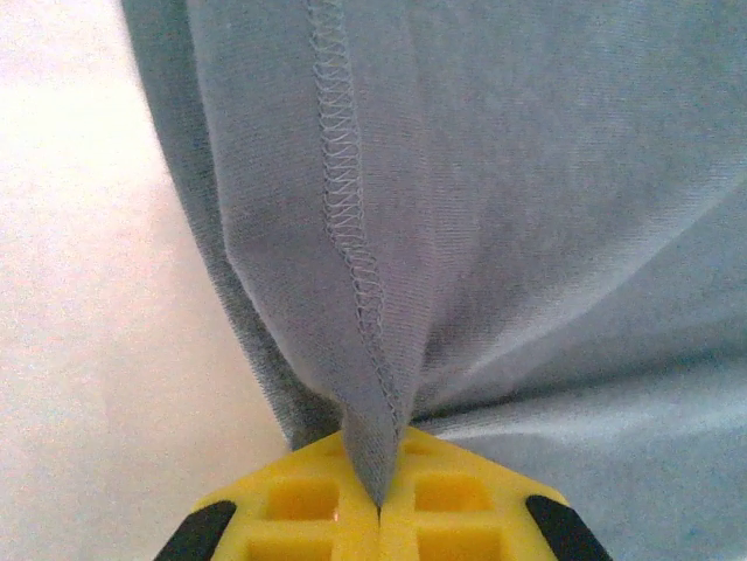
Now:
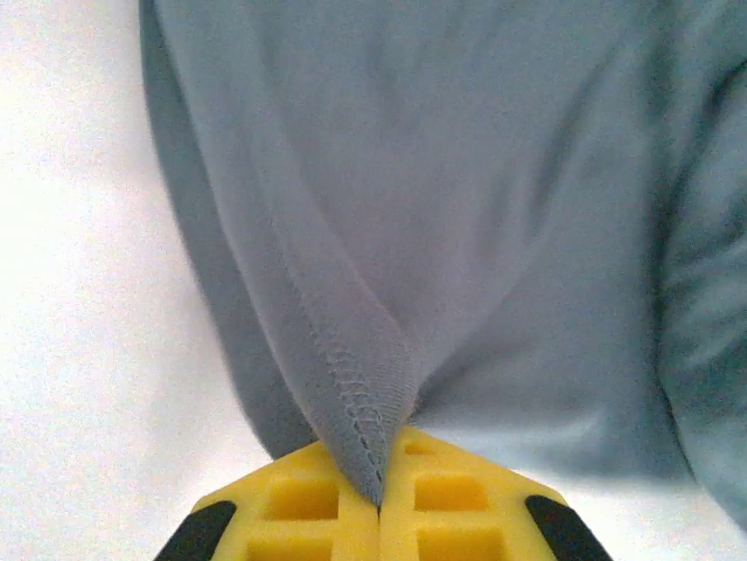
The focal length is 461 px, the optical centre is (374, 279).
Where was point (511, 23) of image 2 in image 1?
out of view
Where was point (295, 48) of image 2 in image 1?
out of view
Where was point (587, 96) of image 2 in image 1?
out of view
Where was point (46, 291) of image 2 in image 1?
out of view
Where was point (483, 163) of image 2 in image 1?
out of view
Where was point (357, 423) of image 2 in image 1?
moved
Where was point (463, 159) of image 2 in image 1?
out of view
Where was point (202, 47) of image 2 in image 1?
out of view
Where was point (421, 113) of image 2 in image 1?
out of view
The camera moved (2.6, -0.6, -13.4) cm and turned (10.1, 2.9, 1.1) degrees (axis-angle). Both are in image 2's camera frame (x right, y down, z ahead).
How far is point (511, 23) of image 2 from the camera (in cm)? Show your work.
Match in image 1: out of view, so can't triangulate
Estimated depth ≈ 25.9 cm
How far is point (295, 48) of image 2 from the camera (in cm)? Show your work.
Match in image 1: out of view, so can't triangulate
Estimated depth ≈ 22.3 cm
